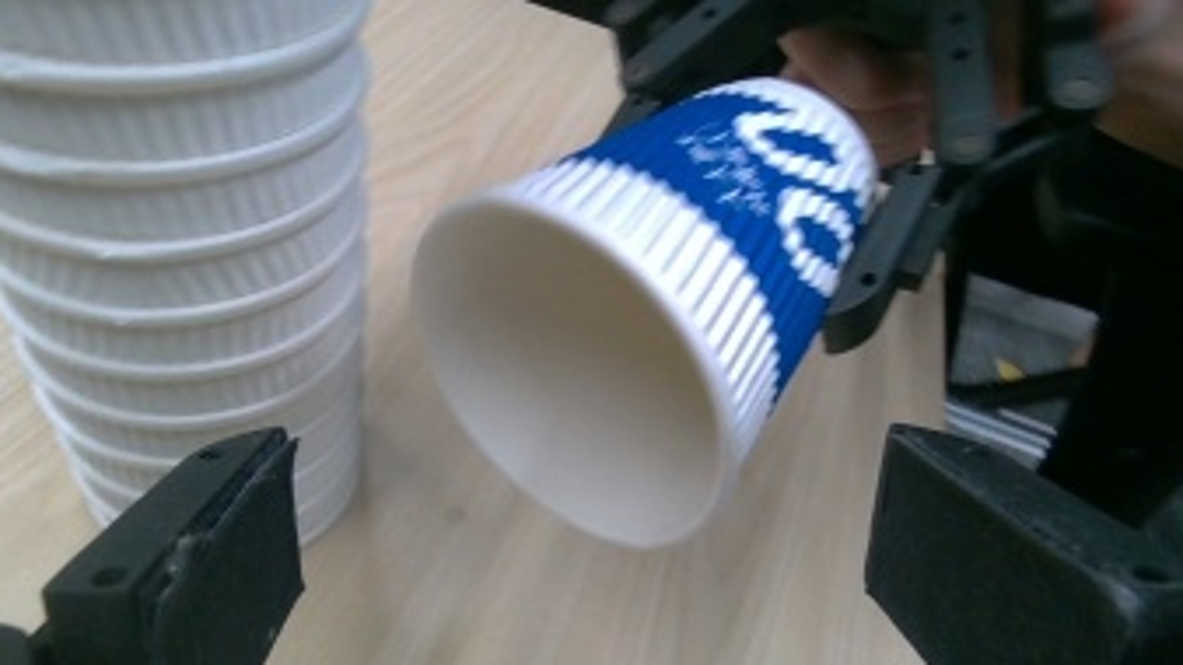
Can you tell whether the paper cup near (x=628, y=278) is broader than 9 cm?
no
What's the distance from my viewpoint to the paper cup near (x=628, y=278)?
roughly 11.5 cm
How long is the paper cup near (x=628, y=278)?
roughly 9.7 cm
